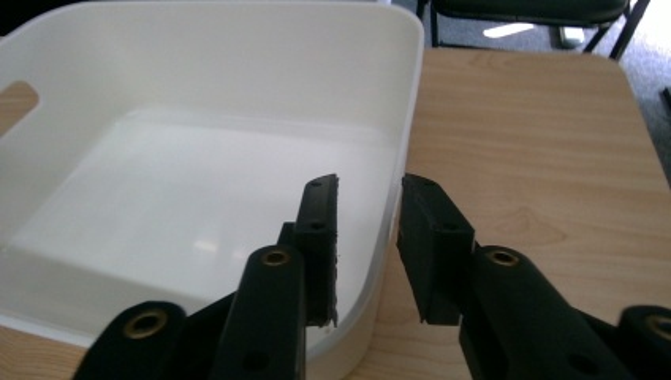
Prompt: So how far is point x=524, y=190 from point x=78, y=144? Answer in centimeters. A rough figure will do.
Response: 34 cm

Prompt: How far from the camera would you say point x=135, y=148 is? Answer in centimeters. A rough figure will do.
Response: 29 cm

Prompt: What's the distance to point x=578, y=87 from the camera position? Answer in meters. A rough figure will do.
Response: 0.27 m

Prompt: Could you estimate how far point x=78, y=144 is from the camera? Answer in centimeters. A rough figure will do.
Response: 28 cm

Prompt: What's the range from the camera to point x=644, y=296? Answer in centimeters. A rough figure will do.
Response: 17 cm

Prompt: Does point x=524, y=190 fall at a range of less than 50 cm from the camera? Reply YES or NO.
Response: YES

